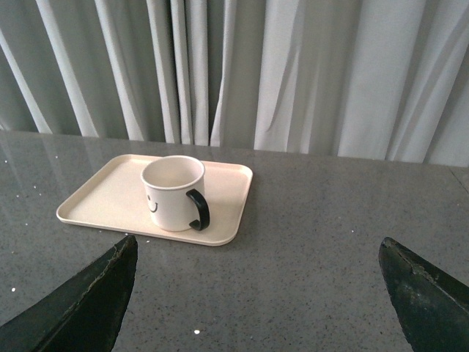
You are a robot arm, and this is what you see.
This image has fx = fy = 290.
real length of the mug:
118 millimeters.
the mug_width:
82 millimeters.
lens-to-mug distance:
479 millimeters.
